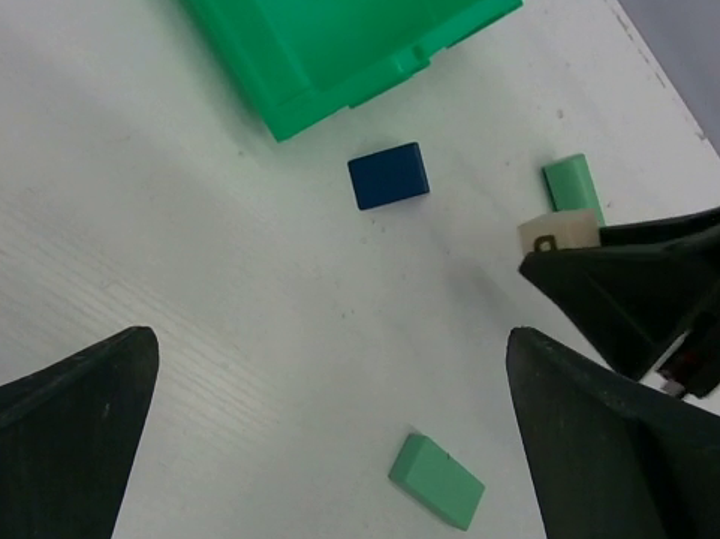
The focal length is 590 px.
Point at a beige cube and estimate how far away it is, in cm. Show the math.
Location: (566, 229)
Edges: (520, 235), (598, 227)
Size in the image = √((598 - 520)² + (235 - 227)²) = 78 px
Physical size ≈ 4.0 cm
Distance from the camera = focal length · physical size / size in the image = 590 · 4.0 / 78 = 30.3 cm
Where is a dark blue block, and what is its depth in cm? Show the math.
Location: (386, 177)
Edges: (354, 185), (423, 167)
Size in the image = √((423 - 354)² + (185 - 167)²) = 71 px
Physical size ≈ 4.0 cm
Distance from the camera = focal length · physical size / size in the image = 590 · 4.0 / 71 = 33.2 cm
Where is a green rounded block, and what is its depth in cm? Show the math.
Location: (424, 470)
Edges: (421, 504), (455, 460)
Size in the image = √((455 - 421)² + (504 - 460)²) = 56 px
Physical size ≈ 3.1 cm
Distance from the camera = focal length · physical size / size in the image = 590 · 3.1 / 56 = 32.7 cm
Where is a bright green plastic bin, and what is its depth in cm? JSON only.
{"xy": [324, 5], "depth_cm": 33.0}
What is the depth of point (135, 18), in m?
0.267
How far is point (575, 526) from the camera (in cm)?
10.5
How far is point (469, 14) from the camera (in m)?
0.287
